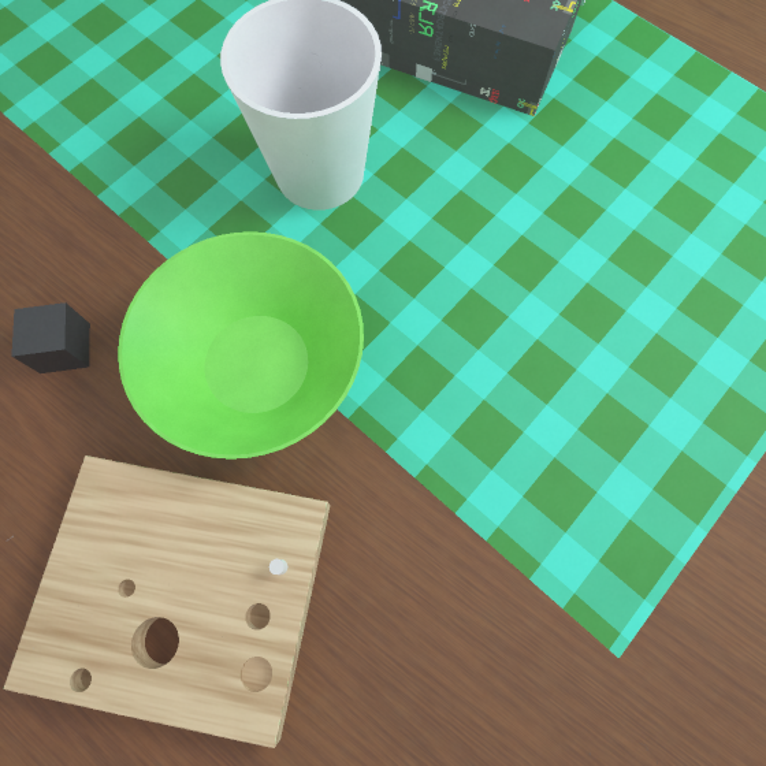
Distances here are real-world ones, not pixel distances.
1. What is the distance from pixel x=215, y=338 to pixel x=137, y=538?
0.114 m
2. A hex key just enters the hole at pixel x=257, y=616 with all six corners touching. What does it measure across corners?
0.012 m
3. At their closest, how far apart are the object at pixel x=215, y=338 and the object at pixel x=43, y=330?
0.038 m
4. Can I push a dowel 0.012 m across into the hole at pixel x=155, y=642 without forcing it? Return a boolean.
true
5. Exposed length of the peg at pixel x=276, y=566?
0.011 m
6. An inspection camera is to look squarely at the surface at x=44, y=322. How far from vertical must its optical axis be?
0 degrees
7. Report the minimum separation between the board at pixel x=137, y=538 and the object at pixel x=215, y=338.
0.023 m
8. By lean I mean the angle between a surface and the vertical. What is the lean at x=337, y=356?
40 degrees
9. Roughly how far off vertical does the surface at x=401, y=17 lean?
0 degrees
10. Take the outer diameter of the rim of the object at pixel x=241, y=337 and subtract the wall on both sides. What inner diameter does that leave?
0.119 m
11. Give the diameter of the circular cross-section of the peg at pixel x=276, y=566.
0.007 m
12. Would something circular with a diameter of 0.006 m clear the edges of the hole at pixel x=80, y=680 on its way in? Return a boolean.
true
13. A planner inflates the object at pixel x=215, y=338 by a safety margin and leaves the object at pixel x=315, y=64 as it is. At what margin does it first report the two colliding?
0.040 m
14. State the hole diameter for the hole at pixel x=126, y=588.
0.008 m
